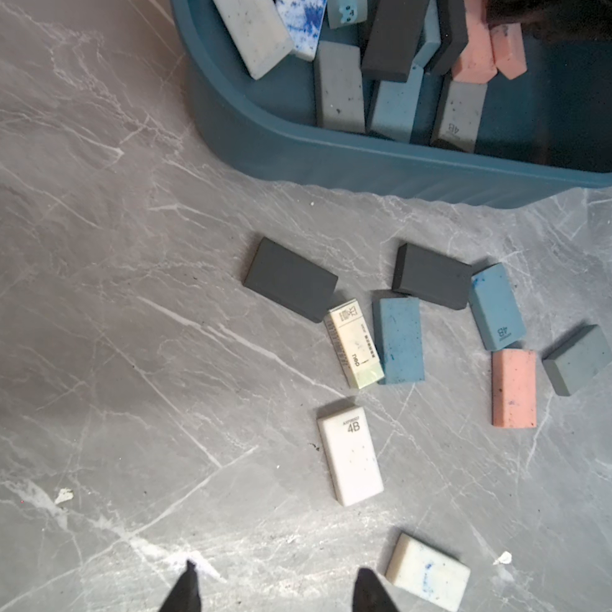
Q1. Compared with 15 millimetres, is the blue eraser located at (494,304) narrower? Return a boolean.
A1. false

Q2. with the pink eraser located at (514,364) as reference, is the small white eraser located at (424,571) up or down in the image
A2. down

Q3. In camera-relative terms, what left/right, up/down and forward/back movement carries the small white eraser located at (424,571) to the position of the blue eraser located at (494,304)? Give it in millimetres.
A3. right: 49, up: 138, forward: 21

Q4. what sideways direction should the pink eraser located at (514,364) move in to be centred in the image horizontally?
A4. left

